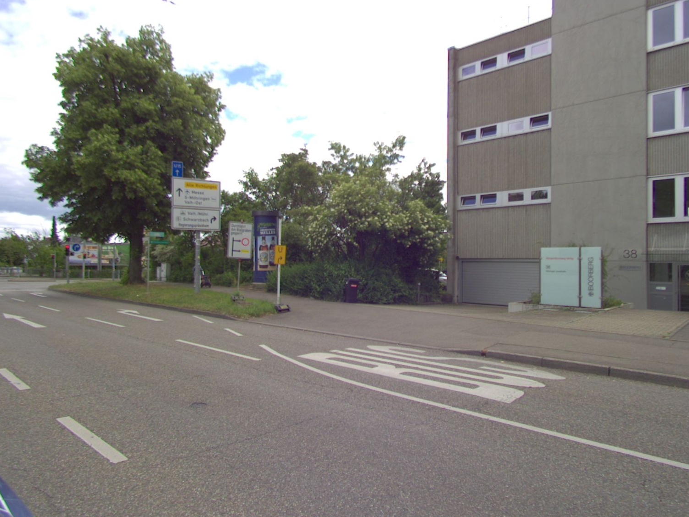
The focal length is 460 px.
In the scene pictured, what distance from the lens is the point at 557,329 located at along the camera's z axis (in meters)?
9.97

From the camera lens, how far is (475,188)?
2243 cm

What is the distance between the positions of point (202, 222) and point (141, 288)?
28.8 feet

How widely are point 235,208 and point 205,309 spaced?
55.8ft

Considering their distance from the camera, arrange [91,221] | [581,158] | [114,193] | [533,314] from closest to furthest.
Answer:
[533,314], [581,158], [114,193], [91,221]

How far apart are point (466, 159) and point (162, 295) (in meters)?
15.9

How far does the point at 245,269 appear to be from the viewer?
2940cm

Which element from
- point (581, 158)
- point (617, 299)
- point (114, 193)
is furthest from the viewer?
point (114, 193)

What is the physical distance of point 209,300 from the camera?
1778 cm

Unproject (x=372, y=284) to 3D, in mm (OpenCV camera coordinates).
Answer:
(1125, 1030, 18402)

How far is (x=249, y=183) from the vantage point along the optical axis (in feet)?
105

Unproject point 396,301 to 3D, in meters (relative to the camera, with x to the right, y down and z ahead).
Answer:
(2.24, 1.79, 19.68)

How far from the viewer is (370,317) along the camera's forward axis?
1333 cm

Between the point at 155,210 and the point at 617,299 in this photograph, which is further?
the point at 155,210

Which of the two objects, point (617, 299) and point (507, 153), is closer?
point (617, 299)

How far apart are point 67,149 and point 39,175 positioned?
1.88 meters

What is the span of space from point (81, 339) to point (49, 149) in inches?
753

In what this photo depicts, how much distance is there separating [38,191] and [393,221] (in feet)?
67.7

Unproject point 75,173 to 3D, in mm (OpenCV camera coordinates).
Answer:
(-14357, -4386, 24649)

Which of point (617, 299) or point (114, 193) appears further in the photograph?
point (114, 193)

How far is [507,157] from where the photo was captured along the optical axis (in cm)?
2130

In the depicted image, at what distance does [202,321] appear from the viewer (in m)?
14.3

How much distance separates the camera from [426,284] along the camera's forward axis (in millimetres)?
23287
